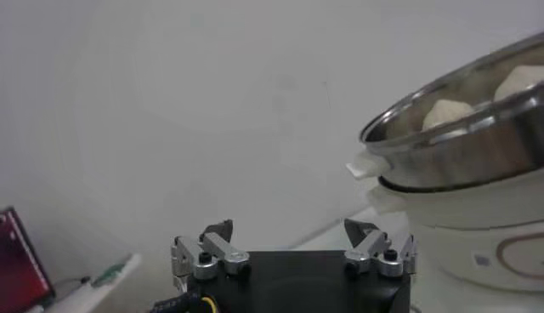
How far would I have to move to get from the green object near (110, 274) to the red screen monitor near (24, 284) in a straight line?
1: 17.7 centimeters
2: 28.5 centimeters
2
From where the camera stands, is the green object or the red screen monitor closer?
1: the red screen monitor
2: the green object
2
